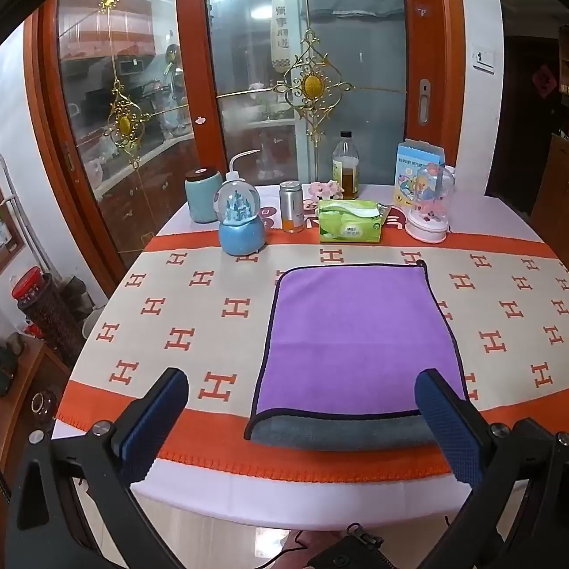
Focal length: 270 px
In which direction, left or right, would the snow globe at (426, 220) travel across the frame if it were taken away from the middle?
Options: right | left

right

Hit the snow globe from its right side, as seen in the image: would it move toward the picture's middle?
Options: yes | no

yes

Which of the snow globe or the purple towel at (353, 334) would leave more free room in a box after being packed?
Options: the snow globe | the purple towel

the snow globe

